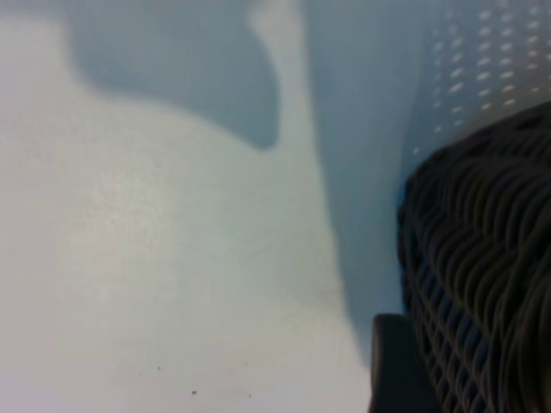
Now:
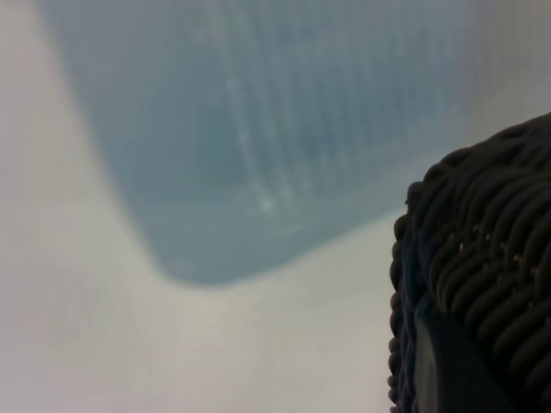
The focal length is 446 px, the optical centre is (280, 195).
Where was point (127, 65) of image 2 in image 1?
out of view
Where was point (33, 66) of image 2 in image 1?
out of view
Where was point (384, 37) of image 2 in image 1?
out of view
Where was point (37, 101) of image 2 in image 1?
out of view
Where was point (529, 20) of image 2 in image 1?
out of view
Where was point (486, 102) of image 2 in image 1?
out of view
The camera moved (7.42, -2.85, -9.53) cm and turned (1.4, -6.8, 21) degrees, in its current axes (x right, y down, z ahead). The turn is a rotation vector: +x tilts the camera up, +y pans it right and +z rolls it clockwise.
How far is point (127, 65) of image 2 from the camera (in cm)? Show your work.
Same point in image 1: out of view, so can't triangulate
Depth by eye ≈ 18.2 cm
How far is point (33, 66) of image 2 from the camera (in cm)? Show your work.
Same point in image 1: out of view, so can't triangulate
Depth by eye ≈ 18.0 cm
